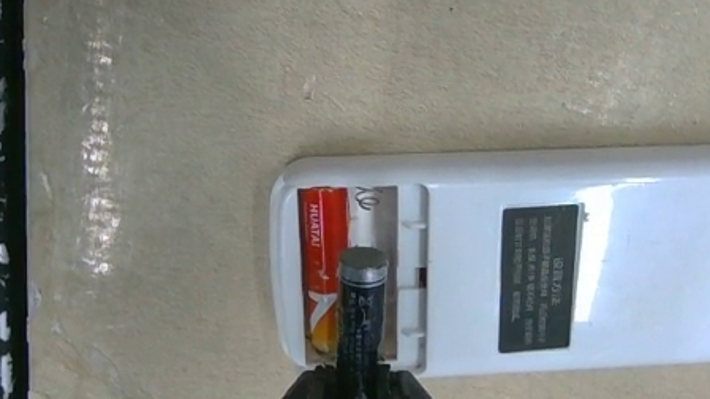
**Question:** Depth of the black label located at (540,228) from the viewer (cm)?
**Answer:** 15.3 cm

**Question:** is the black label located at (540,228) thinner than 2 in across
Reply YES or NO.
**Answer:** YES

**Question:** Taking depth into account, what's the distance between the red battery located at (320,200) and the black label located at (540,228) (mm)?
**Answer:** 49 mm

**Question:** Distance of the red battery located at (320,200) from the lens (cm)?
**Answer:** 15.2 cm

